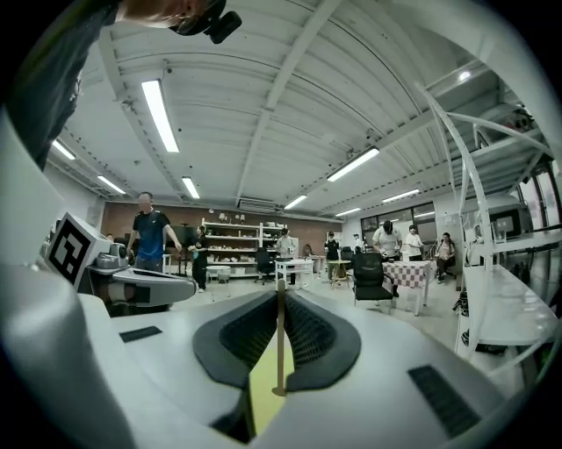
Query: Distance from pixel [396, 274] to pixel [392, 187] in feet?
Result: 9.2
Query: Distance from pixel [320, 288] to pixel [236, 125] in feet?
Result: 12.6
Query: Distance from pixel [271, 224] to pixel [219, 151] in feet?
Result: 9.6
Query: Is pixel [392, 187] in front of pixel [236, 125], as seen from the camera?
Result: no
